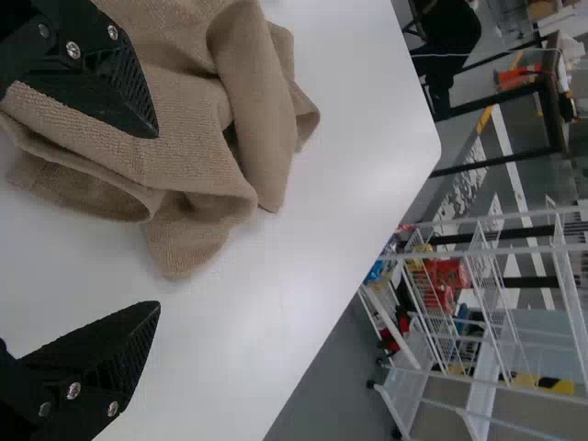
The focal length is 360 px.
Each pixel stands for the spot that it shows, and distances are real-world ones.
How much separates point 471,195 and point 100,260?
3822 mm

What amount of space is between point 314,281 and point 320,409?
136.5cm

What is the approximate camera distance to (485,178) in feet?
13.245

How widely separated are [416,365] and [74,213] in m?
1.892

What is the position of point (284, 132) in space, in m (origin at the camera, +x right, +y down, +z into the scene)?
(-0.014, -0.087, 0.367)

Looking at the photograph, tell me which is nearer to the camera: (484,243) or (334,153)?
(334,153)

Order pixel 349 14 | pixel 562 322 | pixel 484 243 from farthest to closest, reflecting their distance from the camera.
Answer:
pixel 562 322, pixel 484 243, pixel 349 14

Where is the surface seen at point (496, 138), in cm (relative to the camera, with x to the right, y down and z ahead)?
(259.6, -105.1, 470.3)

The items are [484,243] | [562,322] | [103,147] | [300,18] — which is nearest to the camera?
[103,147]

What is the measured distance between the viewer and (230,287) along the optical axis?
35.1cm

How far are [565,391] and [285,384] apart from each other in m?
2.086

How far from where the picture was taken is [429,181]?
2866 millimetres

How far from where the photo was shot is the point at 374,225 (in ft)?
1.850

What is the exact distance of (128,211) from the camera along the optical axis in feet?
0.915

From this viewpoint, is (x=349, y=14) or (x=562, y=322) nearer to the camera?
(x=349, y=14)

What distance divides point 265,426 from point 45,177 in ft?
0.975

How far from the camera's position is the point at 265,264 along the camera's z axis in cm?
38.9

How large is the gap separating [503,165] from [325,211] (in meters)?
5.141

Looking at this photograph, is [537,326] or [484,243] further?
[537,326]

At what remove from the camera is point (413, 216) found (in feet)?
8.409

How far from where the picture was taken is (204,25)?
27.9 centimetres

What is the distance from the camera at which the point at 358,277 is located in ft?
1.685

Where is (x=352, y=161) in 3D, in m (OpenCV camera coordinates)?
(0.081, -0.086, 0.546)
